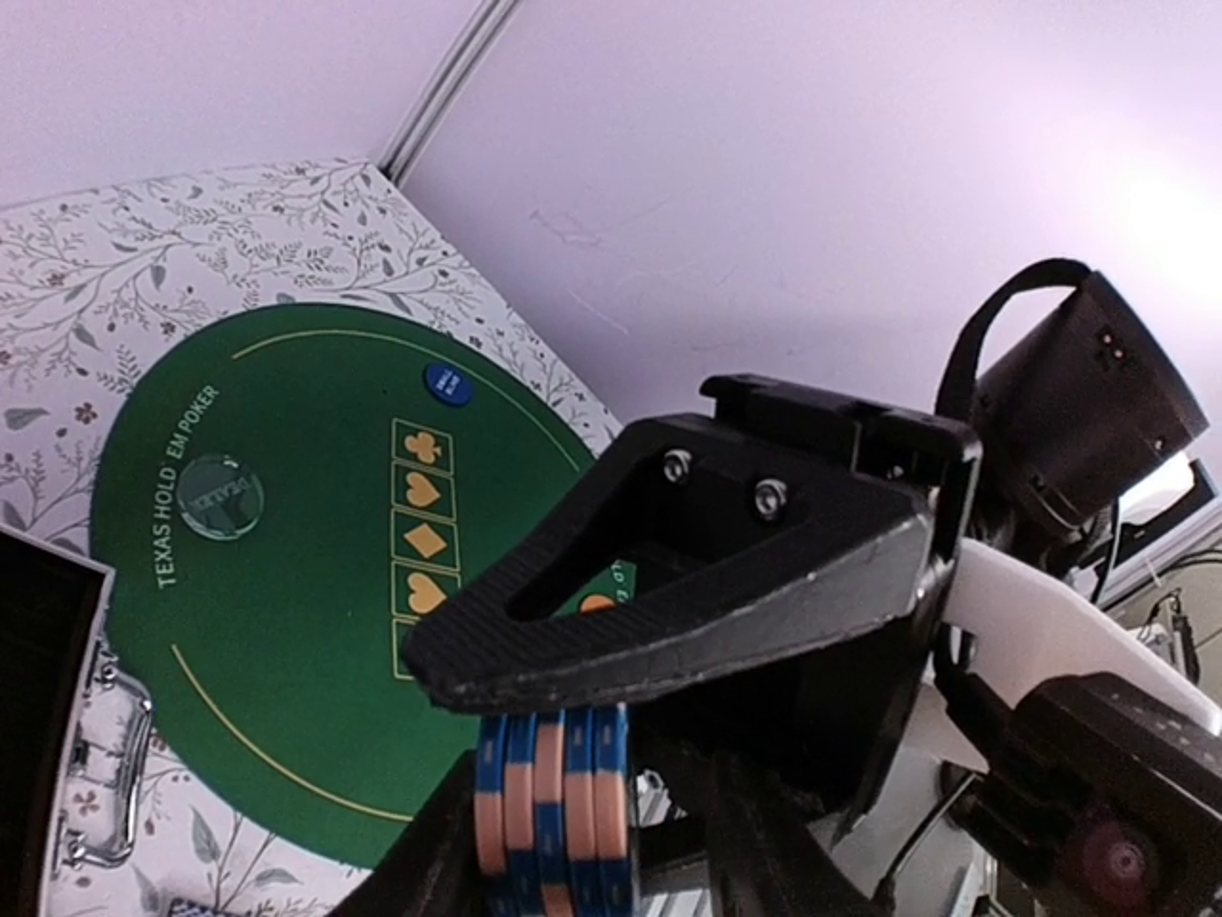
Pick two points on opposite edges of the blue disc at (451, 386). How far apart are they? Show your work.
True span ~ 5.1 cm
Edge pixels: (429, 364), (467, 402)
Span in the image = sqrt((467 - 429)**2 + (402 - 364)**2) = 54 px
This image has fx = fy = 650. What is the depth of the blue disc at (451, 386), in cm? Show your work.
Distance from the camera = focal length * true span / span in the image = 650 * 5.1 / 54 = 61.4 cm
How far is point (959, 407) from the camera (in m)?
0.169
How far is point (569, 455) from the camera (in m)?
0.649
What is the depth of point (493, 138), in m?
0.739
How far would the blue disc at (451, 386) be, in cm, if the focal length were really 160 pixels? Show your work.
Distance from the camera = focal length * true span / span in the image = 160 * 5.1 / 54 = 15.1 cm
